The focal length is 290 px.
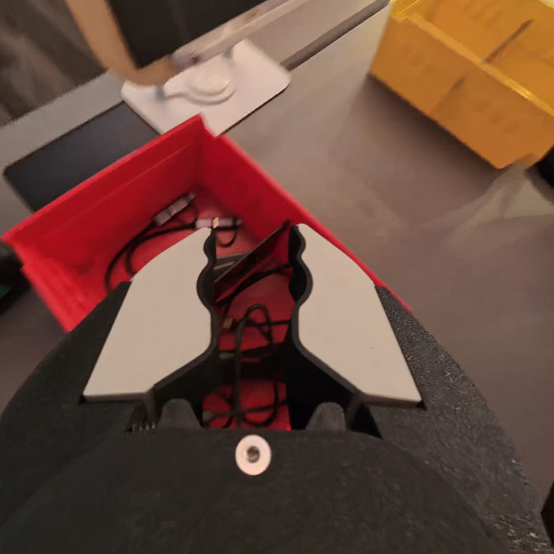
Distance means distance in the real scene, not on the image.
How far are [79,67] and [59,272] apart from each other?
1.576 m

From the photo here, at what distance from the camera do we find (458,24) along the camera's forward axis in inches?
19.84

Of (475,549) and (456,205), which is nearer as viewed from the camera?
(475,549)

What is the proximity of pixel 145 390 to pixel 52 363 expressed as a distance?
0.080 feet

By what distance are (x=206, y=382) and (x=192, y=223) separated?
0.308 meters

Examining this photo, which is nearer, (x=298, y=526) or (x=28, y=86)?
(x=298, y=526)

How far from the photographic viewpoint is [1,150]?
34.5 cm

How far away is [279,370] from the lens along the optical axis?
30.6 centimetres

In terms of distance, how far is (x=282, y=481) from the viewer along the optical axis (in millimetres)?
50

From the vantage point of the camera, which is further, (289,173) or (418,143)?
(418,143)

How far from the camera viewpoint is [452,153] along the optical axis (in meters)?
0.456

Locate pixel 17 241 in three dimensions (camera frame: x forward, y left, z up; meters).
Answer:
(0.233, 0.224, 0.032)

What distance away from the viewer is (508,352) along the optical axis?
378 mm

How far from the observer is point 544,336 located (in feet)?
1.283

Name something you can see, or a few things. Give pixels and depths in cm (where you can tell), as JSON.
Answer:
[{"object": "red bin", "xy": [119, 222], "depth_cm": 30.9}, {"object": "usb-c cables", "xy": [239, 346]}]

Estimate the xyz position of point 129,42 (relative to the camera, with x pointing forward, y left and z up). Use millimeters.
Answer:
(223, 127, 201)

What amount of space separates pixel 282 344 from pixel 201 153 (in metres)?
0.232

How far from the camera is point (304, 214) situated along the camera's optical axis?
271 mm
